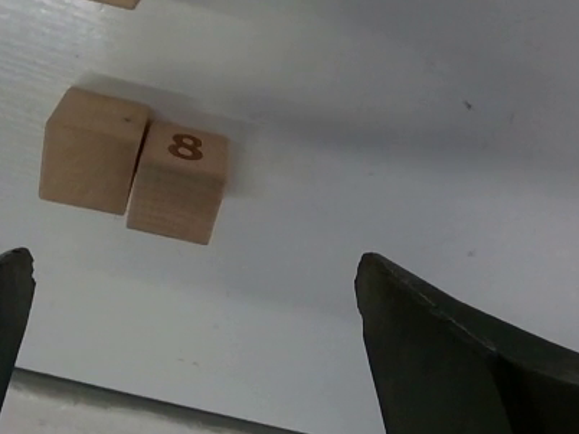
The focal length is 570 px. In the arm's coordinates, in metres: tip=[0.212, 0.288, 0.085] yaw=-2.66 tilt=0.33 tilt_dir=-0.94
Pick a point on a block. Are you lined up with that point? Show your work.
Block: at (183, 163)
Spot straight below the gripper: (205, 179)
Error right in the picture ≈ -0.006 m
Error up in the picture ≈ 0.005 m
Picture right, in the arm's axes = (cos(yaw), sin(yaw)) = (cos(-2.66), sin(-2.66)) = (-0.886, -0.463)
Picture up, in the arm's axes = (-sin(yaw), cos(yaw)) = (0.463, -0.886)
Move = error right × picture right + error up × picture up = -0.006 × (-0.886, -0.463) + 0.005 × (0.463, -0.886) = (0.008, -0.002) m
Target = tip + move = (0.212, 0.288) + (0.008, -0.002) = (0.220, 0.286) m
Distance to move = √(0.008² + (-0.002)²) = 0.008 m
Lined up (within 0.02 m)? 0.008 < 0.02, so yes
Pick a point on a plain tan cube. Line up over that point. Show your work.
Plain tan cube: at (94, 133)
Spot straight below the gripper: (205, 179)
Error right in the picture ≈ -0.034 m
Error up in the picture ≈ 0.017 m
Picture right, in the arm's axes = (cos(yaw), sin(yaw)) = (cos(-2.66), sin(-2.66)) = (-0.886, -0.463)
Picture up, in the arm's axes = (-sin(yaw), cos(yaw)) = (0.463, -0.886)
Move = error right × picture right + error up × picture up = -0.034 × (-0.886, -0.463) + 0.017 × (0.463, -0.886) = (0.038, 0.001) m
Target = tip + move = (0.212, 0.288) + (0.038, 0.001) = (0.250, 0.289) m
Distance to move = √(0.038² + 0.001²) = 0.038 m
Already lined up (within 0.02 m)? 0.038 ≥ 0.02, so no
